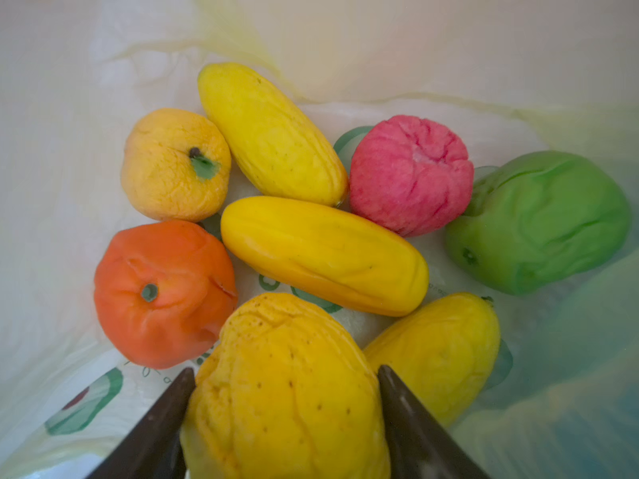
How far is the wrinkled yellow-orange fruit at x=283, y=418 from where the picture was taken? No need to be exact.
68 mm.
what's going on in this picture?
a dark gripper is holding a wrinkly yellow fruit-like object above a pale plastic bag with several other colorful fruit-like objects in it.
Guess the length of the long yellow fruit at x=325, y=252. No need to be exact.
121 mm.
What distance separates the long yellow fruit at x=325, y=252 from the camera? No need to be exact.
142 mm.
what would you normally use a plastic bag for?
carrying or holding things
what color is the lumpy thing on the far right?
green
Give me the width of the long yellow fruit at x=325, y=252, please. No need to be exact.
47 mm.
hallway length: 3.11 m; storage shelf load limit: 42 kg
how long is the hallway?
3.11 m
